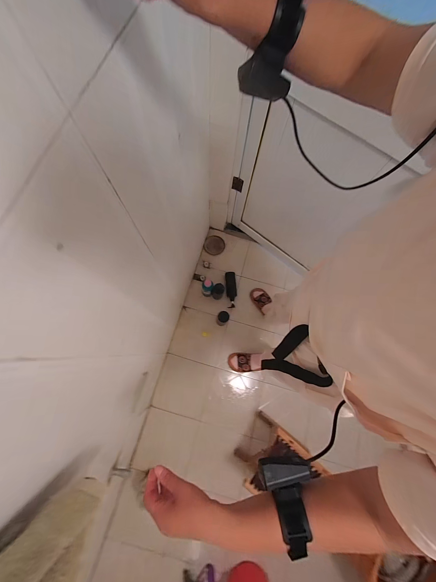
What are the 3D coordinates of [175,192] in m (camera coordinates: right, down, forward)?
(-0.222, -0.518, 1.163)

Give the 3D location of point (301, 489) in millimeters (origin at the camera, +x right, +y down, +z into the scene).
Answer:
(116, 275, 307)

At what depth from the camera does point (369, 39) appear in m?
0.261

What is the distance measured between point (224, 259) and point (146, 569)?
5.108ft

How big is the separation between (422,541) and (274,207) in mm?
1223

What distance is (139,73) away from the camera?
37.3cm

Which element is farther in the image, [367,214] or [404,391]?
[367,214]

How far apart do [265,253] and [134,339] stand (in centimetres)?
94.9

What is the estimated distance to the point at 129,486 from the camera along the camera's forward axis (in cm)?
110.8

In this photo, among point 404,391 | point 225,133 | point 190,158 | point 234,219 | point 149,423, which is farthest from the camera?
point 234,219

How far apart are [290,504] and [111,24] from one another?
26.24 inches

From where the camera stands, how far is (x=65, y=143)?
0.920 ft

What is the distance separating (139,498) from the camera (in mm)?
921

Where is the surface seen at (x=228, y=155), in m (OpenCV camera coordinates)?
(0.048, -0.614, 1.003)

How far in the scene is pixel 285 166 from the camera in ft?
3.337

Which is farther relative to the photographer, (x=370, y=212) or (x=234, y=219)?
(x=234, y=219)

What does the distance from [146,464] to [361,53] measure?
150.9 cm

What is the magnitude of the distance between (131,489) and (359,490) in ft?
4.058

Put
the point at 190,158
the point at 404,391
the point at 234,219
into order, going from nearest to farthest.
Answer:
the point at 404,391 → the point at 190,158 → the point at 234,219

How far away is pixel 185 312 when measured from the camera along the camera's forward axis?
134.4cm

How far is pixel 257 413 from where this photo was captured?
46.56 inches

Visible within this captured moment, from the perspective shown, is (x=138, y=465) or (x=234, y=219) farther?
(x=234, y=219)

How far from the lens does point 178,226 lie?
132.1 cm
